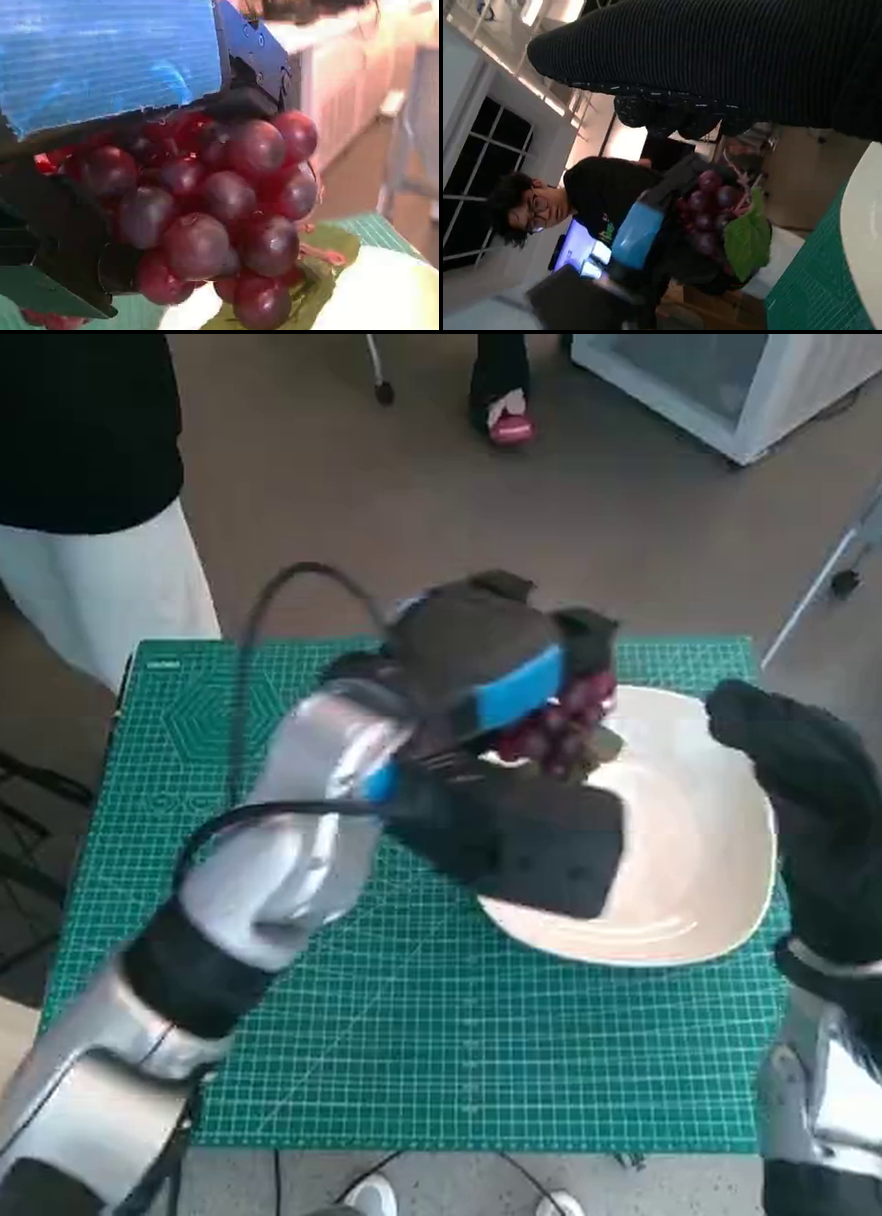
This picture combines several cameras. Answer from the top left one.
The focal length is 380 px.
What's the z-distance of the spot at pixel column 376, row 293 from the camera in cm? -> Roughly 31.7 cm.
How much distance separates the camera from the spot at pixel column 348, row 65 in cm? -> Roughly 179.9 cm.
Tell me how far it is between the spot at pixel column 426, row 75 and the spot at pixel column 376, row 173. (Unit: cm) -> Roughly 121.6 cm.
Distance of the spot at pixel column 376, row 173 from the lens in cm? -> Roughly 201.9 cm.
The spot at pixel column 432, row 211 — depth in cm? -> Roughly 184.1 cm.
